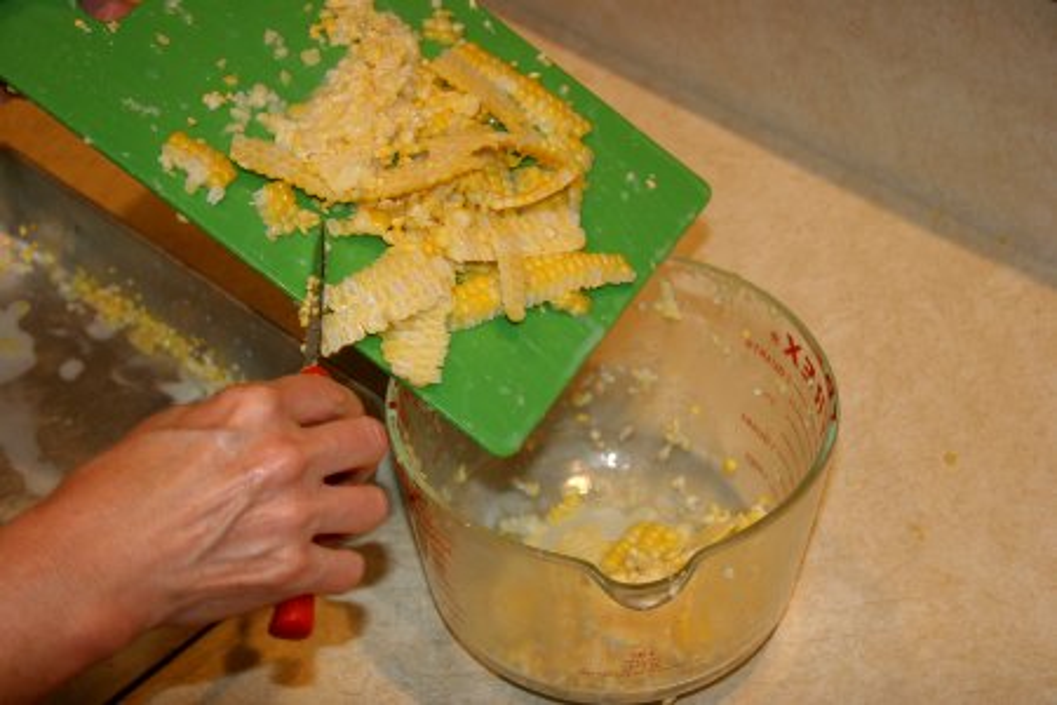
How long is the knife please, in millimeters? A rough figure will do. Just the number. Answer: 174
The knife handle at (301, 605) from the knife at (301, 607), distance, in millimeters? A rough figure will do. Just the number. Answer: 1
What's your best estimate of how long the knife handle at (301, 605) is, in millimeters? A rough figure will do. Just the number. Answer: 117
